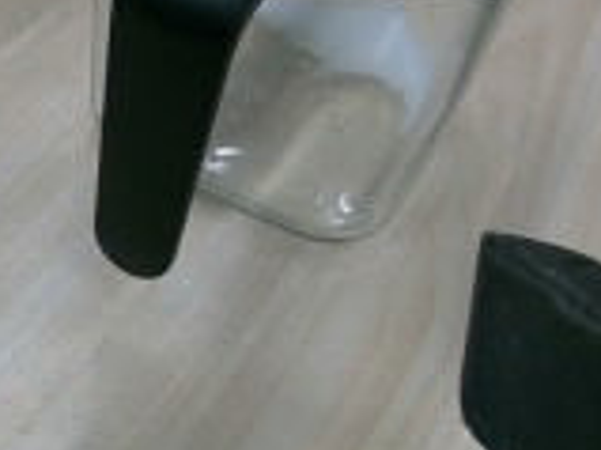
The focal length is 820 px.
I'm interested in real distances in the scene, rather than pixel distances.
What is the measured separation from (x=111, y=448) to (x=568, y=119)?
140 millimetres

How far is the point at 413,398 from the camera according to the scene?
0.163m

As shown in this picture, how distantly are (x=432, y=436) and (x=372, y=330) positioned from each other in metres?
0.023

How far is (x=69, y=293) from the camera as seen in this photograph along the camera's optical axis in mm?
160

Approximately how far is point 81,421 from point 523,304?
84 millimetres

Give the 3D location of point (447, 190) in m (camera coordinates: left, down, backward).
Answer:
(-0.032, -0.008, -0.197)

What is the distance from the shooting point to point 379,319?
172mm

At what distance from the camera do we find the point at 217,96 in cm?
11.5

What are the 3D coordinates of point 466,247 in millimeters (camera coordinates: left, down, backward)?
(-34, 5, -188)

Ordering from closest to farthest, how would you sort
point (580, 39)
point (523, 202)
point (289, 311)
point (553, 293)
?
point (553, 293) → point (289, 311) → point (523, 202) → point (580, 39)

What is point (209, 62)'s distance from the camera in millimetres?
111

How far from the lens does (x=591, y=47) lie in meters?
0.239

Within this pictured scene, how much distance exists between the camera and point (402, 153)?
16.0 cm

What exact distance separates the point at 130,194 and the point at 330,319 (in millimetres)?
57

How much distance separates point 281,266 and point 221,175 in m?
0.023

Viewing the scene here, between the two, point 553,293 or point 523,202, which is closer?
point 553,293

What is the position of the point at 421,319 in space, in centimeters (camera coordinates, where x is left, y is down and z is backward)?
(-2.3, 1.9, -17.4)

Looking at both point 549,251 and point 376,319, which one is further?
point 376,319

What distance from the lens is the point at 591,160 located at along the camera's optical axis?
21.3 cm

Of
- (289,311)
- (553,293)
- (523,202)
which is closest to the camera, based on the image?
(553,293)

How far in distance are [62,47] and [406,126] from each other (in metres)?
0.094

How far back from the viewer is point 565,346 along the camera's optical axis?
8.9 cm
